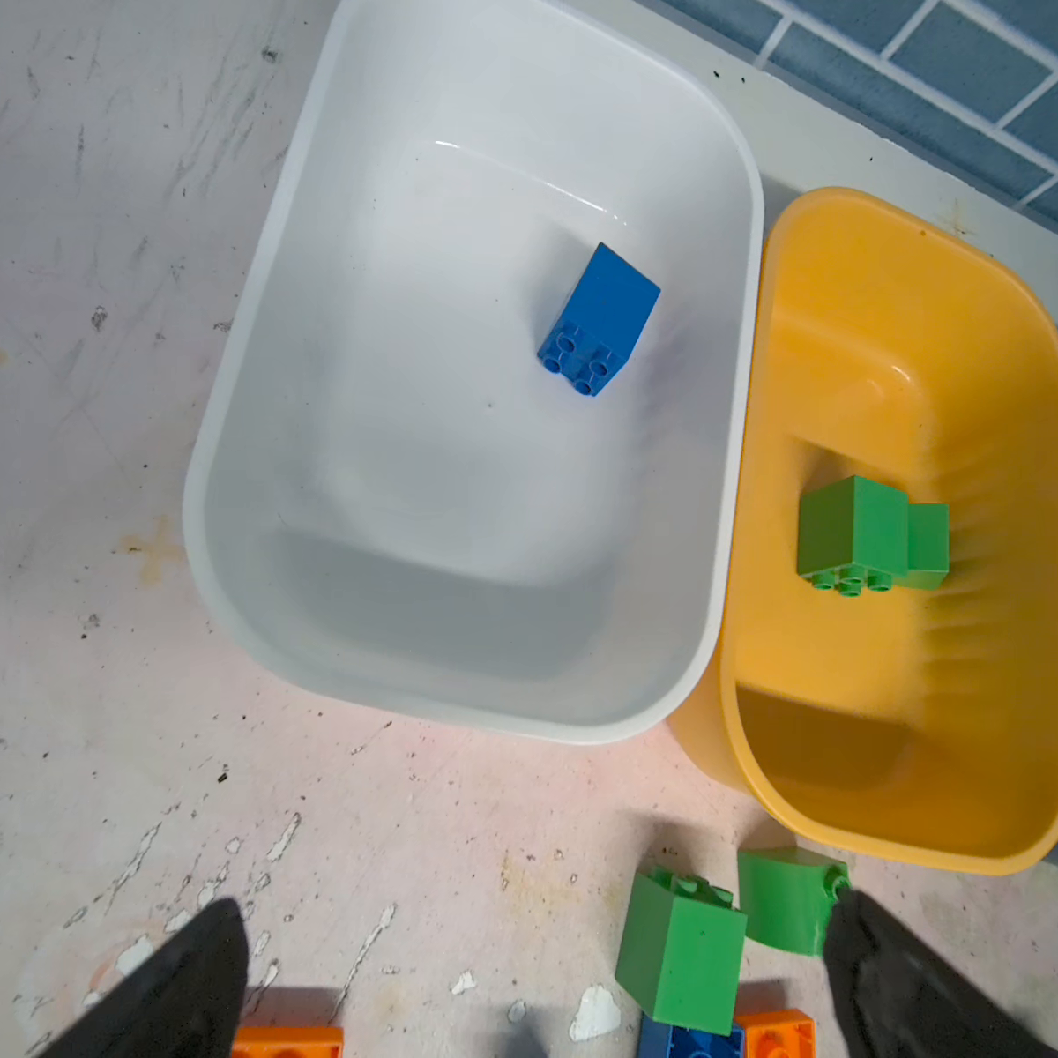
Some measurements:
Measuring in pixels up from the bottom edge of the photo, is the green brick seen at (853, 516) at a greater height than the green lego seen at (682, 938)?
Yes
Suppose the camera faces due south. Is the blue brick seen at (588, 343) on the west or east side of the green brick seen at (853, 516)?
East
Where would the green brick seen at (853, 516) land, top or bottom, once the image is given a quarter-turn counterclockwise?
Top
